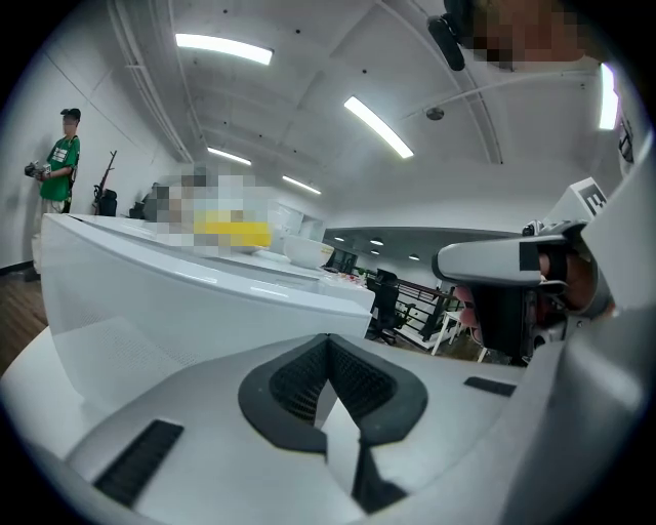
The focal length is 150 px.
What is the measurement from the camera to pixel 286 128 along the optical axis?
301.9 centimetres

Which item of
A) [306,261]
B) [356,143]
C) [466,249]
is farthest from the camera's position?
[356,143]

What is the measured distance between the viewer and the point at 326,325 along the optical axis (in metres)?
0.113

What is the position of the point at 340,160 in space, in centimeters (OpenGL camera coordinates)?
(36.8, 275.1, -384.2)

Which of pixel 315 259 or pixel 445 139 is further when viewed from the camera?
pixel 445 139

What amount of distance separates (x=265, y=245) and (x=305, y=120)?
12.687 feet

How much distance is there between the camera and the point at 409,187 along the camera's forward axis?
10.266ft

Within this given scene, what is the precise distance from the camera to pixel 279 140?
353.0 cm

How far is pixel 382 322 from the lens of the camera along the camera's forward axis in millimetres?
1926

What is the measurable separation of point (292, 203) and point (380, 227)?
3.123m

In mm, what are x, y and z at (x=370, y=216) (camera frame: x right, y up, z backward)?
(1183, 1188, -4093)

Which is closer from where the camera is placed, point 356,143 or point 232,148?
point 356,143

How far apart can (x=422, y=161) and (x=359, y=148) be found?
4.882 ft

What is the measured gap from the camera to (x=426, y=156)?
8.388 ft

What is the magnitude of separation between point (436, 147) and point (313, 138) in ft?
9.097

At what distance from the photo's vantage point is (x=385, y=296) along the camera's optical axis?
1842mm

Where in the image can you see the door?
[174,303]

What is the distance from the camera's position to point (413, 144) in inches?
95.17
